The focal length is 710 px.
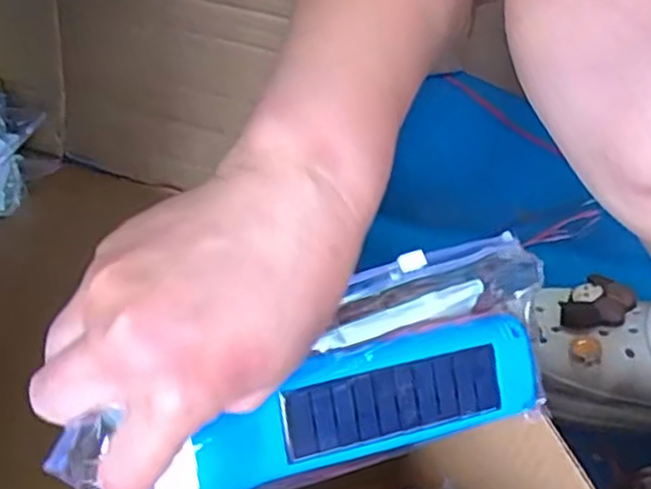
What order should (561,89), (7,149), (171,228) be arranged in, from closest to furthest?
1. (171,228)
2. (561,89)
3. (7,149)

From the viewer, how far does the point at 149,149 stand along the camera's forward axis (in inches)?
26.52

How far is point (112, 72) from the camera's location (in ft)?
2.114

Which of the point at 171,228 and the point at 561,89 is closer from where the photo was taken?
the point at 171,228

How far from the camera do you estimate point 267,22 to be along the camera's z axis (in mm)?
573

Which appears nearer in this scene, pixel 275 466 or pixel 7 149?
pixel 275 466

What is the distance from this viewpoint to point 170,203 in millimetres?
235

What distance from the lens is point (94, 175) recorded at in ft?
2.234

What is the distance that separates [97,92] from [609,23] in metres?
0.532

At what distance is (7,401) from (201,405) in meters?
0.362

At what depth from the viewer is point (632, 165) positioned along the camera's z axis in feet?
0.848

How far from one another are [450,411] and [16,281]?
0.436 metres

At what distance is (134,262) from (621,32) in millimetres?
171

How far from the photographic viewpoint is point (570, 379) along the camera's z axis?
0.521 meters

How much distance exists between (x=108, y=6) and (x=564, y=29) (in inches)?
18.90

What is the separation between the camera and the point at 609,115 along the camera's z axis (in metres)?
0.253

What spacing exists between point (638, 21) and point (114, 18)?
50.5cm

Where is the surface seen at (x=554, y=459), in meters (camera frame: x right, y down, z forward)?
(0.095, 0.089, 0.309)

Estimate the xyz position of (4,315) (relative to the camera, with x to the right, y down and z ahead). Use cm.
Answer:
(-26.3, 5.7, 56.6)

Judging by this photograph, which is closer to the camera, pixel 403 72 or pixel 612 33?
pixel 612 33

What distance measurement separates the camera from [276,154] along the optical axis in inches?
9.36

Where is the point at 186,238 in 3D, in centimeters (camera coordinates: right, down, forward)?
(-4.4, -0.2, 22.0)

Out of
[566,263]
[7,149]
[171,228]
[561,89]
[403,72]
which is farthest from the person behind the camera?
[566,263]
